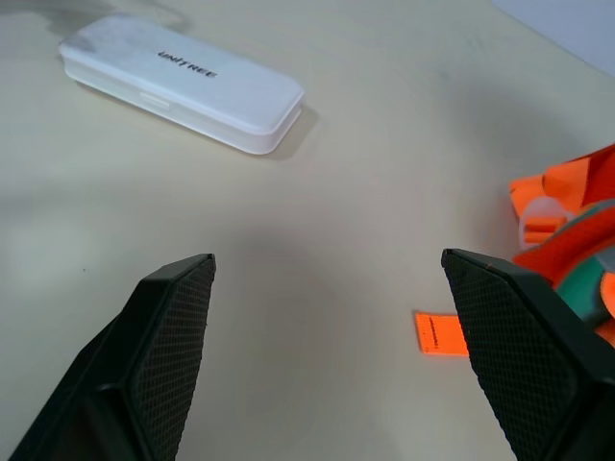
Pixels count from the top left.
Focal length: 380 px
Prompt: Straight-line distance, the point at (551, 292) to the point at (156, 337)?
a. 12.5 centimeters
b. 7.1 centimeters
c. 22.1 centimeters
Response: b.

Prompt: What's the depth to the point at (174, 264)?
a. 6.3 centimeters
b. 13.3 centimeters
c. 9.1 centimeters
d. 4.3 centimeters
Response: c.

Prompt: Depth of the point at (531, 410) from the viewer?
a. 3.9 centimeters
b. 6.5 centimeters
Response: b.

